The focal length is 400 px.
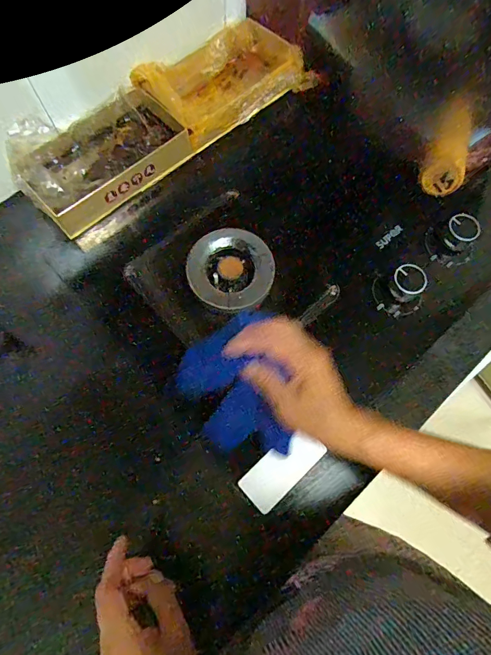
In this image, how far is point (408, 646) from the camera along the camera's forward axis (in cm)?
34.1

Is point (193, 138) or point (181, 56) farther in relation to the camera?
point (181, 56)

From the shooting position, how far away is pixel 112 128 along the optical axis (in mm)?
555

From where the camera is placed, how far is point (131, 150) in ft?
1.87

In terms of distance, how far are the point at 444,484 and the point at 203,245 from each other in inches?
13.67

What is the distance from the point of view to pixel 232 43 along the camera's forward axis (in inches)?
23.89

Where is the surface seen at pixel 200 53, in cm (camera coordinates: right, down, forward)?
(-6.6, -40.8, 59.5)

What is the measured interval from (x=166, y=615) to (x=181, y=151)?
0.53m

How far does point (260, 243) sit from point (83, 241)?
0.24 meters

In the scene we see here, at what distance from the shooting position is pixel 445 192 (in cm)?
30.5

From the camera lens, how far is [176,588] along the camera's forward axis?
0.36 meters

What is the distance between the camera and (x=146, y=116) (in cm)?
56.6

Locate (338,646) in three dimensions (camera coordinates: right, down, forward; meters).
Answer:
(0.083, 0.284, 0.355)

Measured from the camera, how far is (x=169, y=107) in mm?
524

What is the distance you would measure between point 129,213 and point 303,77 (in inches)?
12.52

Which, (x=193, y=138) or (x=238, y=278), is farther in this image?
(x=193, y=138)

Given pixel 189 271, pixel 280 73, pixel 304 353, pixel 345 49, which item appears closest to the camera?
pixel 304 353

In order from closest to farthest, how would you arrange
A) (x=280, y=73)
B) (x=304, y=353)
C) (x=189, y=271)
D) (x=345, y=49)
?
(x=304, y=353) → (x=189, y=271) → (x=345, y=49) → (x=280, y=73)

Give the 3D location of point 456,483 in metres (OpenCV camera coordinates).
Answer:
(0.173, 0.128, 0.327)

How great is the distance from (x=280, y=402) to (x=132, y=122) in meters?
0.46

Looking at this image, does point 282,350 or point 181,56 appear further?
point 181,56

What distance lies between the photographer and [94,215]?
51.7 centimetres

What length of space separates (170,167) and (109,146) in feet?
0.32
